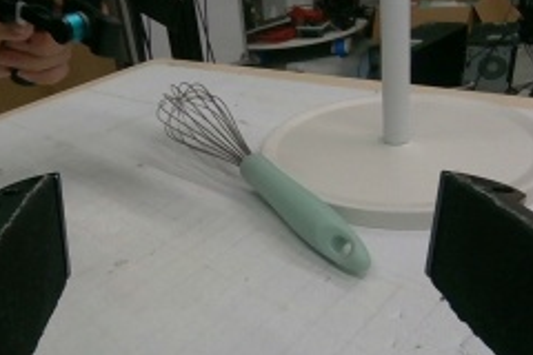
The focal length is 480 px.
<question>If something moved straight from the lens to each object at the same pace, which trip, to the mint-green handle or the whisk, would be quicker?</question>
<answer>The mint-green handle.</answer>
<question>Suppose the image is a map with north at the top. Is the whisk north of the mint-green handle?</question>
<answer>Yes.</answer>
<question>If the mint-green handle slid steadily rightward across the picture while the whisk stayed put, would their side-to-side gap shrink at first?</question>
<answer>No.</answer>
